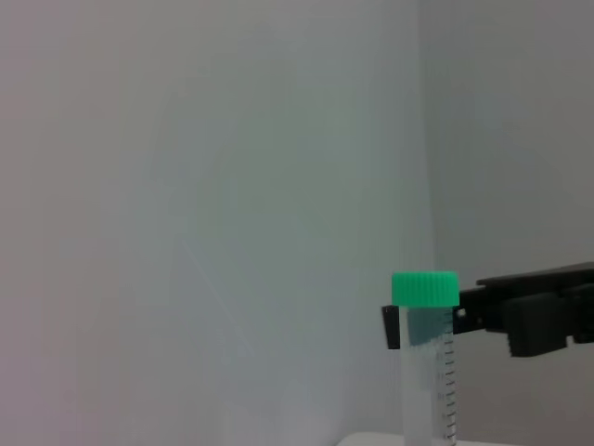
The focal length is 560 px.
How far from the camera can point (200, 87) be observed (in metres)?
0.438

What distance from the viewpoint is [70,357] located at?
0.325 m

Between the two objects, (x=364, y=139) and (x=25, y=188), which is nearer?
(x=25, y=188)

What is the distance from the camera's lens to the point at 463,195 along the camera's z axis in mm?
832

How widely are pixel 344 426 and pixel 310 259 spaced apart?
0.185m

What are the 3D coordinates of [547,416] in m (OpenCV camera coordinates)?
(0.346, 0.258, 0.771)

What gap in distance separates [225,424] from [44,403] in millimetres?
159

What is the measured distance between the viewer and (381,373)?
68.2 centimetres

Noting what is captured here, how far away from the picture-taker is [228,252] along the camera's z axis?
45.0 cm

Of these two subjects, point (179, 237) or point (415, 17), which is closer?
point (179, 237)

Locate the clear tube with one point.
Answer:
[427, 373]

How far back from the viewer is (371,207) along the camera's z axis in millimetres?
689

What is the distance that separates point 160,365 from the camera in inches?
15.01

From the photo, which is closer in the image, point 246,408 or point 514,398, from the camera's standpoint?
point 246,408

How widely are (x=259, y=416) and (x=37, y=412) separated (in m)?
0.206

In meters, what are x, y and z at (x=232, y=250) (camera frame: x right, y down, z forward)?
(-0.047, 0.020, 0.455)

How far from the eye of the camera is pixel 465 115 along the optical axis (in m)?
0.830

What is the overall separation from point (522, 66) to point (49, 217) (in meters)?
0.687
